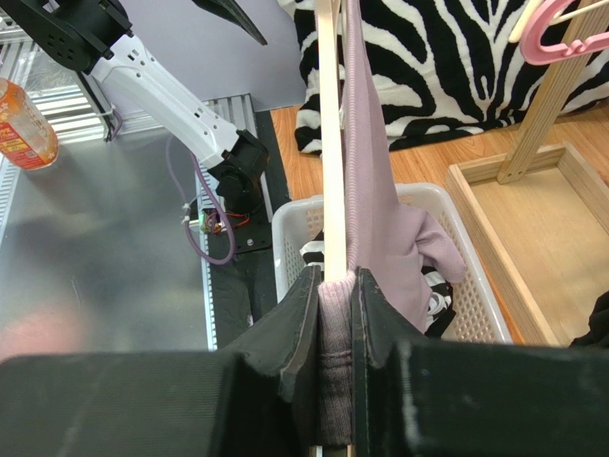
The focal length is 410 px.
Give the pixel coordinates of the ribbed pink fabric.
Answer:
(372, 191)

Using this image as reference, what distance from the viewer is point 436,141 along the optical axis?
80.0 centimetres

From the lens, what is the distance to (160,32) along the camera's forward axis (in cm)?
79.1

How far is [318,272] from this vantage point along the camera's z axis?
0.448ft

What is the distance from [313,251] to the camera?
0.578 m

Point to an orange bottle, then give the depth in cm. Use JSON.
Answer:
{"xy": [10, 119], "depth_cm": 74.2}

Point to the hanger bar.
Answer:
(331, 143)

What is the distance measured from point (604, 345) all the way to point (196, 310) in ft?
1.726

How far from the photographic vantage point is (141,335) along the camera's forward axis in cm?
62.3

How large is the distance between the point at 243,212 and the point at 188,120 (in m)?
0.189

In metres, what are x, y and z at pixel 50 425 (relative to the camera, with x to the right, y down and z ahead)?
(-0.019, 0.015, 0.032)

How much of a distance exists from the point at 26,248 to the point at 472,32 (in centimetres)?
85.2

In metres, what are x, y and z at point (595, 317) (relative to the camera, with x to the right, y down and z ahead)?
(0.314, 0.096, 0.416)

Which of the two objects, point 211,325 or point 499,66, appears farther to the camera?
point 499,66

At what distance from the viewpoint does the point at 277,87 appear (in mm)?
903

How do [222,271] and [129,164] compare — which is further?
[129,164]

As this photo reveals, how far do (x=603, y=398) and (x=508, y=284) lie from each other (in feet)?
2.030

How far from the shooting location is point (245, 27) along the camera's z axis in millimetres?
345

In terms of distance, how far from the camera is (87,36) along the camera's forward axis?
494mm
